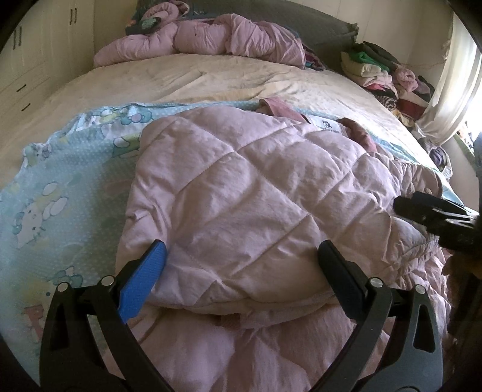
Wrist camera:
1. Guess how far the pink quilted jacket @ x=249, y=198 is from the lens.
11.5 centimeters
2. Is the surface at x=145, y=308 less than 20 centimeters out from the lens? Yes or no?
Yes
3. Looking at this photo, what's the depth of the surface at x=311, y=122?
27.8 centimeters
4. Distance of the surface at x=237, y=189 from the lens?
11.8 centimeters
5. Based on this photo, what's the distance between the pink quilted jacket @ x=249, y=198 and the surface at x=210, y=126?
7.9 centimeters
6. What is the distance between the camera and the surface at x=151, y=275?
7.9 centimeters
